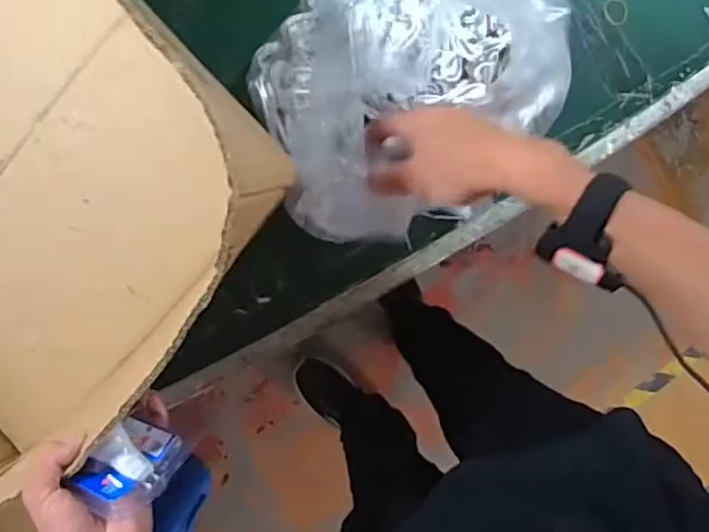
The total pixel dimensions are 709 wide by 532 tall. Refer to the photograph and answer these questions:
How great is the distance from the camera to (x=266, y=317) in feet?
2.225

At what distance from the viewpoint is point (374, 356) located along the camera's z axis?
136.4cm

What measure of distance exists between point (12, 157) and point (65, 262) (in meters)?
0.106

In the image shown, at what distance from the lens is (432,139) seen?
0.472 metres

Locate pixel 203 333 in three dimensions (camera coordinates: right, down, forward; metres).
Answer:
(-0.149, 0.071, 0.659)

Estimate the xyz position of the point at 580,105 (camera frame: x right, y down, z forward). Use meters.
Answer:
(0.245, -0.167, 0.683)

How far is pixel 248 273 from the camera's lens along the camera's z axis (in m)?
0.664

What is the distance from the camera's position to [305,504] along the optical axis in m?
1.377

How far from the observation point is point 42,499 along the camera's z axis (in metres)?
0.387

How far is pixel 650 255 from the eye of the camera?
0.403 meters

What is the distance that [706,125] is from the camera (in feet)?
4.870

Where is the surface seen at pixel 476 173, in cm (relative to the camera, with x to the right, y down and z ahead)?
(8.4, -6.3, 45.8)

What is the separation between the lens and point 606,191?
1.419 feet
